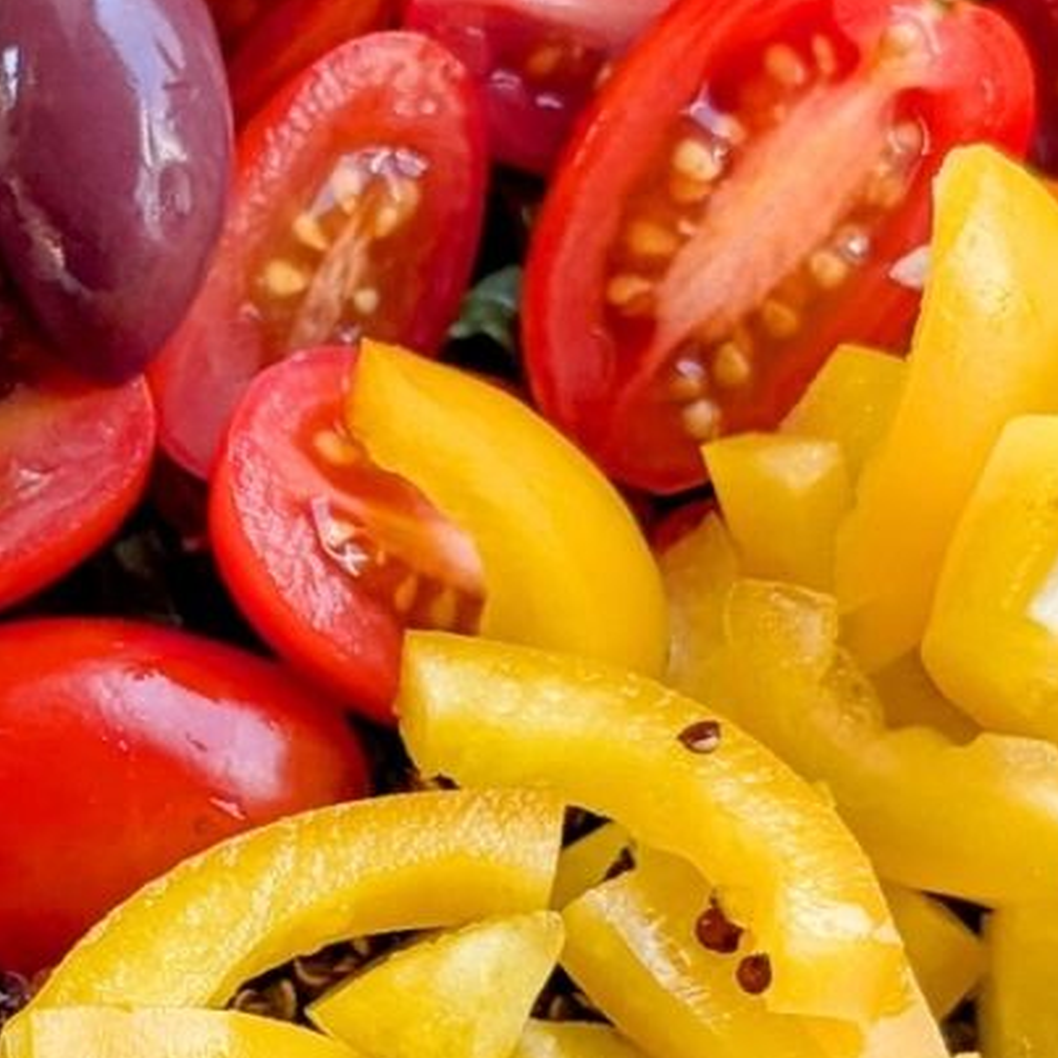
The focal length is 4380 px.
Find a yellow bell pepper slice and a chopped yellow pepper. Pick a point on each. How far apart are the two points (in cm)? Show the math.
Yellow bell pepper slice: pixel (673, 807), depth ≈ 24.2 cm
Chopped yellow pepper: pixel (316, 893), depth ≈ 24.4 cm
Gap across the image ≈ 2.0 cm
Depth gap = 24.4 − 24.2 = 0.2 cm
Distance = √(gap across the image² + depth gap²) = √(2.0² + 0.2²) = 2.0 cm
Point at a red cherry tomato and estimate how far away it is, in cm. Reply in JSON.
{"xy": [754, 192], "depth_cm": 26.0}
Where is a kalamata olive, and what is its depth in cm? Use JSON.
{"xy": [93, 135], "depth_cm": 24.5}
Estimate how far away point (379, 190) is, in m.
0.266
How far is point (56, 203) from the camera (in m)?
0.247
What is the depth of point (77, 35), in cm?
24.6
